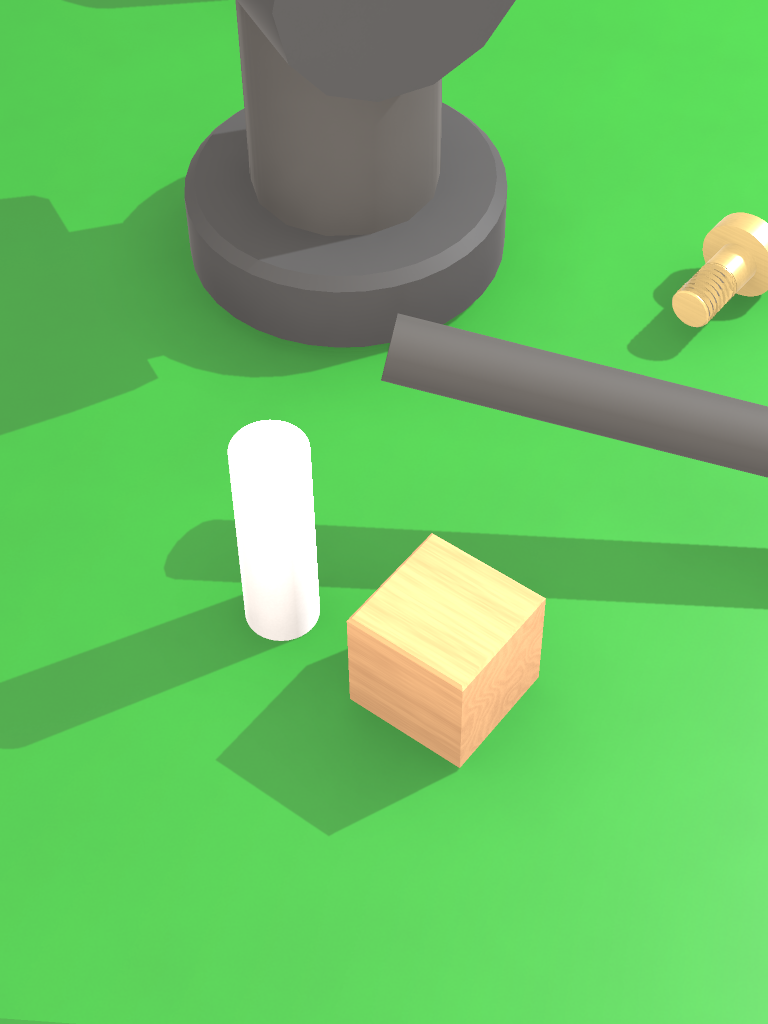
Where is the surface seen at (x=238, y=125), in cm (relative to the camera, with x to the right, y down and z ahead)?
(-5.5, -14.7, 70.8)

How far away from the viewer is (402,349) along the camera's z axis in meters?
0.576

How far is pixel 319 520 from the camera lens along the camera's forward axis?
62.6cm

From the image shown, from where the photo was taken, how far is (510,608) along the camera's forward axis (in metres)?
0.548

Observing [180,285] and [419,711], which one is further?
[180,285]

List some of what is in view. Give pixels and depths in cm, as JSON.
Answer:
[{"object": "bolt", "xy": [726, 269], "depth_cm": 67.1}, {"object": "cylinder", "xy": [275, 528], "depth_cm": 55.0}]

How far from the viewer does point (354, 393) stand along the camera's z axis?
0.664 m

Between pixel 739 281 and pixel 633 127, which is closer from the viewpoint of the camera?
pixel 739 281

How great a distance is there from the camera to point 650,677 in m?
0.582

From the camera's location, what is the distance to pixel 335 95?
594 millimetres

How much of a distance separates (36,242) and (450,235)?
0.546 feet

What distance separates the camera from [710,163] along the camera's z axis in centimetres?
74.5

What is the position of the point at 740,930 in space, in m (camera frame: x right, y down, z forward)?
(0.101, 0.118, 0.526)

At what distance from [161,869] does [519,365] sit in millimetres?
187

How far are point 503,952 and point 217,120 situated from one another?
38.9 centimetres

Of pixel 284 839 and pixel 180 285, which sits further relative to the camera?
pixel 180 285

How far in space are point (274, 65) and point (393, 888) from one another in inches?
10.74

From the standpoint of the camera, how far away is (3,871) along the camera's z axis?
540 millimetres
